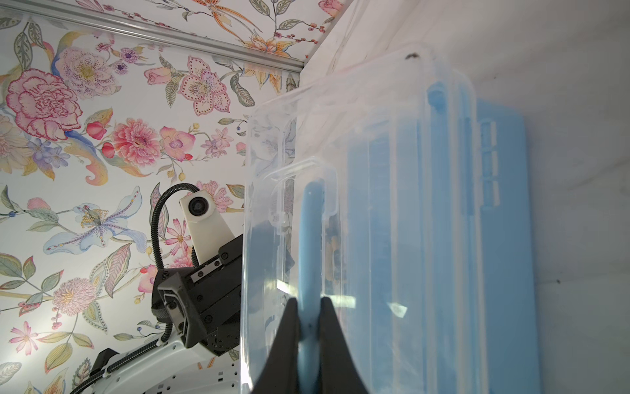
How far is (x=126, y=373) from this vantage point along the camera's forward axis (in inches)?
12.61

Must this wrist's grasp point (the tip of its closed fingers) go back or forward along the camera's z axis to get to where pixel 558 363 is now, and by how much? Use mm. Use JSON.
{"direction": "forward", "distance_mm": 52}

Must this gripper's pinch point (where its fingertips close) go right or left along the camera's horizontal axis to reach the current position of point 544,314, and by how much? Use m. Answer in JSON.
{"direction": "right", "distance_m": 0.166}

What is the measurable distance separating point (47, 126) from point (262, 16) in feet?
2.063

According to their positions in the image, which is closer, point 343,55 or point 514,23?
point 514,23

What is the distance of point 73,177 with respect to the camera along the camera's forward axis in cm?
60.8

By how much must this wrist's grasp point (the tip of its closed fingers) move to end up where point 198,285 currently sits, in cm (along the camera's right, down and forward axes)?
(-11.6, 5.0, 14.4)

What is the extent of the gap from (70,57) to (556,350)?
1.009 m

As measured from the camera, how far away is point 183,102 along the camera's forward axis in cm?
68.6

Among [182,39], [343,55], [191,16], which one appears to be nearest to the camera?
[343,55]

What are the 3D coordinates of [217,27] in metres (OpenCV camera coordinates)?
(-0.248, -0.415, 0.614)

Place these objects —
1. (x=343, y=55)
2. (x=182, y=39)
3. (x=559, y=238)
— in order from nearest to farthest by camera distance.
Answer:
(x=559, y=238) < (x=343, y=55) < (x=182, y=39)

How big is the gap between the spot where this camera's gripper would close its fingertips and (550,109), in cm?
20.7

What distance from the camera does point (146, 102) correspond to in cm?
65.4

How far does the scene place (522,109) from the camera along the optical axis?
0.547 feet

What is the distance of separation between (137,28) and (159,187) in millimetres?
418

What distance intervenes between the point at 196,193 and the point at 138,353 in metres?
0.266

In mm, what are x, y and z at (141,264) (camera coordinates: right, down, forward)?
(-505, 225, 676)

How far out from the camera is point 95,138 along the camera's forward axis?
2.032 feet

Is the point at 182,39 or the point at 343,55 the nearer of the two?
the point at 343,55

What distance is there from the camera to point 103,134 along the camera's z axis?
625mm

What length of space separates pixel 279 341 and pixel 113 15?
863 millimetres

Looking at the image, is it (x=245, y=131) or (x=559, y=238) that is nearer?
(x=559, y=238)

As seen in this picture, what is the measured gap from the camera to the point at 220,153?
2.401 ft

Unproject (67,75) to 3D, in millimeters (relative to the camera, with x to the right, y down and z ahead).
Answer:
(-642, -278, 591)

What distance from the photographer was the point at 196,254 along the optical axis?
0.880 ft

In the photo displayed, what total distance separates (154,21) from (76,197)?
19.86 inches
